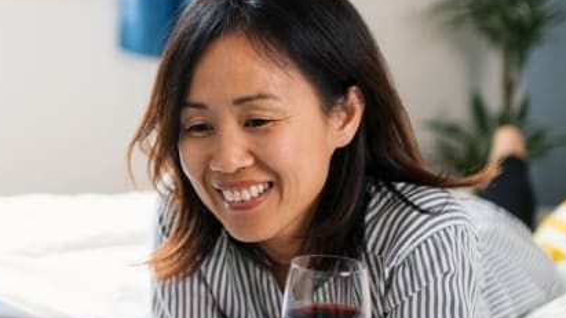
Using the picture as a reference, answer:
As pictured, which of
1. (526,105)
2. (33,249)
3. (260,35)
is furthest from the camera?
(526,105)

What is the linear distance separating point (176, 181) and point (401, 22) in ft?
9.60

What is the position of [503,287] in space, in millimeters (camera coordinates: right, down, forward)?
(340, 199, 1813)

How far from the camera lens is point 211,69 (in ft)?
4.27

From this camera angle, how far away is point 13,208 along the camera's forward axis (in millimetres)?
2550

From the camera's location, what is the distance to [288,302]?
1085 millimetres

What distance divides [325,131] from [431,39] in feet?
10.1

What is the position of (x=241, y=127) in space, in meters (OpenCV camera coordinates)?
(-0.05, -0.04, 1.30)

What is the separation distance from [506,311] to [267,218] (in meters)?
0.60

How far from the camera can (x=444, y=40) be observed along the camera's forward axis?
443cm

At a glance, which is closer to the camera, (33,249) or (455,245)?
(455,245)

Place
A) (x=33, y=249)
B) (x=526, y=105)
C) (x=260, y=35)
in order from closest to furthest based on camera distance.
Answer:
(x=260, y=35), (x=33, y=249), (x=526, y=105)

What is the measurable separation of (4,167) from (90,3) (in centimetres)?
59

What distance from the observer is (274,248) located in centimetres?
149

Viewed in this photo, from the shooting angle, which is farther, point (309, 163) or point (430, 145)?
point (430, 145)

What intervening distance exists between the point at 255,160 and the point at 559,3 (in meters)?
3.17

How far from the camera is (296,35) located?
133 cm

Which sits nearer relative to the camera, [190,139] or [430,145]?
[190,139]

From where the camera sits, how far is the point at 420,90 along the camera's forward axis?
4.39 m

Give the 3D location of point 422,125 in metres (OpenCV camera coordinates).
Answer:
(0.52, -0.12, 4.38)

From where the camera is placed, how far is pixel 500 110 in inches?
167

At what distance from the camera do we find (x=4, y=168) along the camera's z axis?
355cm

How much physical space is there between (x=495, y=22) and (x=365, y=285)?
10.3 feet
